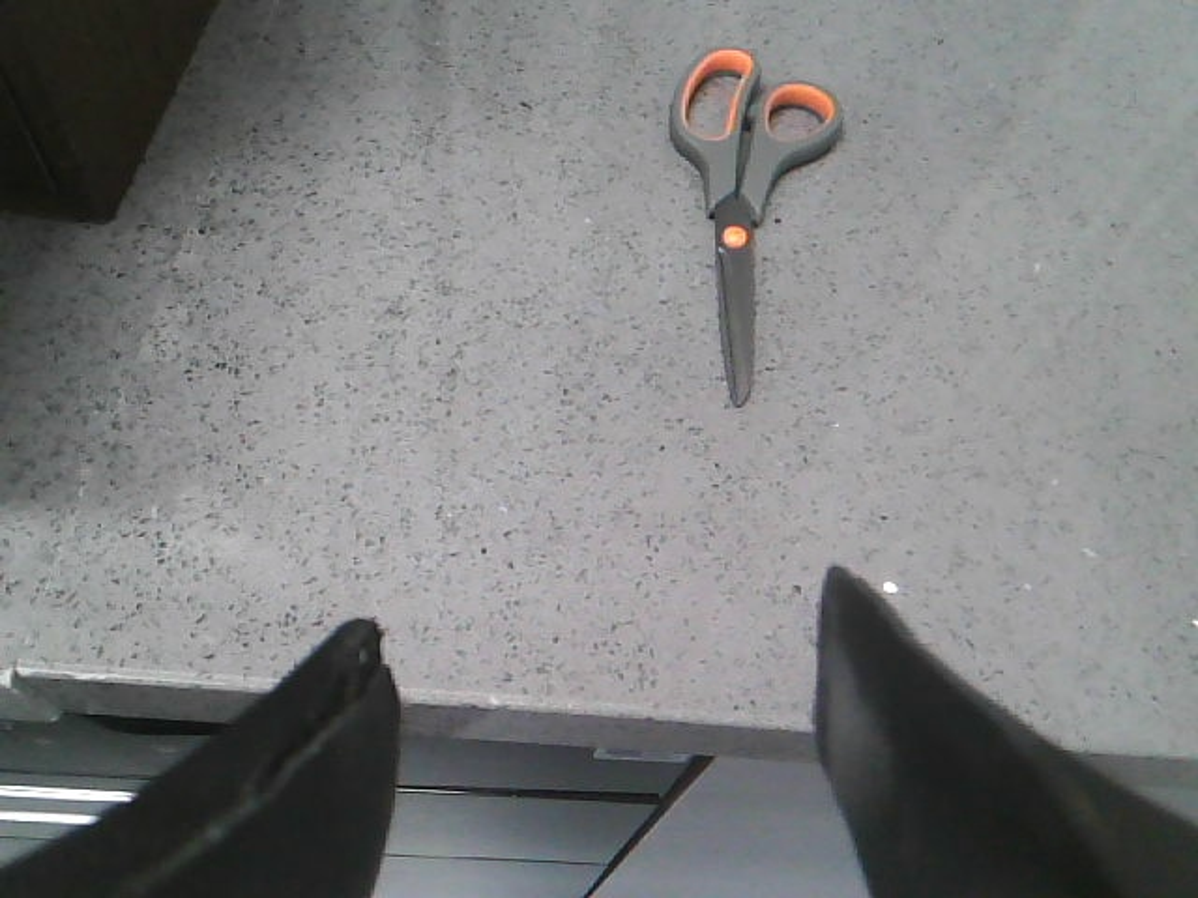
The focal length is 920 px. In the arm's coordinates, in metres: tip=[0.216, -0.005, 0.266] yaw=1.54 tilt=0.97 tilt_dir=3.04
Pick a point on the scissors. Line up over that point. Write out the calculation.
Scissors: at (738, 159)
Spot straight below the gripper: (561, 888)
Offset right in the picture ≈ 0.076 m
Offset up in the picture ≈ 0.288 m
Picture right, in the arm's axes = (cos(yaw), sin(yaw)) = (cos(1.54), sin(1.54)) = (0.031, 1.000)
Picture up, in the arm's axes = (-sin(yaw), cos(yaw)) = (-1.000, 0.031)
Move = offset right × picture right + offset up × picture up = 0.076 × (0.031, 1.000) + 0.288 × (-1.000, 0.031) = (-0.286, 0.085) m
Target = tip + move = (0.216, -0.005) + (-0.286, 0.085) = (-0.070, 0.080) m
Distance to move = √((-0.286)² + 0.085²) = 0.298 m
Already lined up (within 0.02 m)? 0.298 ≥ 0.02, so no
